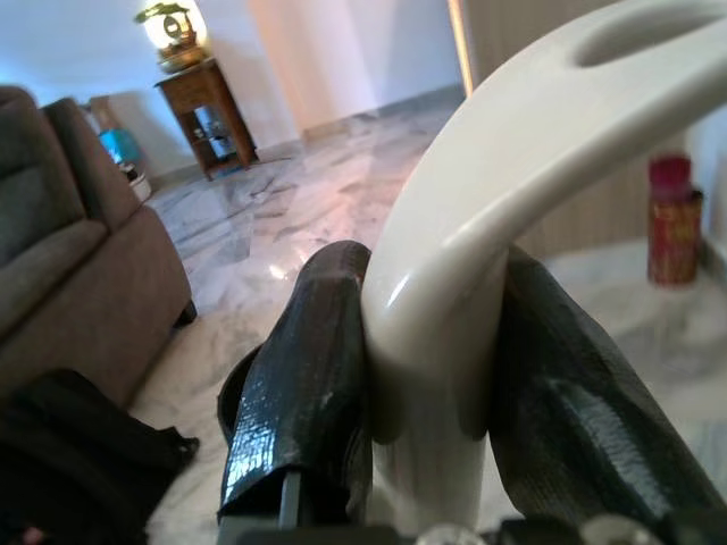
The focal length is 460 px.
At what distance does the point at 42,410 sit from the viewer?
0.961m

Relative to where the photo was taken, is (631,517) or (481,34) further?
(481,34)

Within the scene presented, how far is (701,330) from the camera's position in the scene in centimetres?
99.3

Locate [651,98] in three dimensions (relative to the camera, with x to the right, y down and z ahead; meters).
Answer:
(0.050, -0.029, 0.080)

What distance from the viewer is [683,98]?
0.078m

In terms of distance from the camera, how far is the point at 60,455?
951mm

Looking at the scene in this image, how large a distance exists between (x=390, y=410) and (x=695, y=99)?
7.3cm

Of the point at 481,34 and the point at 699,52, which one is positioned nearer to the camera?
the point at 699,52

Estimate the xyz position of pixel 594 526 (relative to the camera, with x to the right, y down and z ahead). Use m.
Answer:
(0.045, 0.050, 0.089)

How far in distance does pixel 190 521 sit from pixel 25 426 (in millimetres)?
396

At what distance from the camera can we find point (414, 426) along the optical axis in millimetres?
71

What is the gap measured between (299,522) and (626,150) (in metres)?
0.090

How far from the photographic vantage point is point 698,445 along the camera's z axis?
846 mm

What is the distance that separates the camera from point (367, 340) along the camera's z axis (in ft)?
0.219

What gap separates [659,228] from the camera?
1042 millimetres

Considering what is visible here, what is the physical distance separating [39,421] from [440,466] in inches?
45.03

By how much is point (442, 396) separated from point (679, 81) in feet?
0.218

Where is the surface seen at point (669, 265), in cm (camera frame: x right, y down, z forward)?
(71.4, -0.3, 107.3)

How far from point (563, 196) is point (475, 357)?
0.139ft

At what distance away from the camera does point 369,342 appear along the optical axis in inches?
2.61
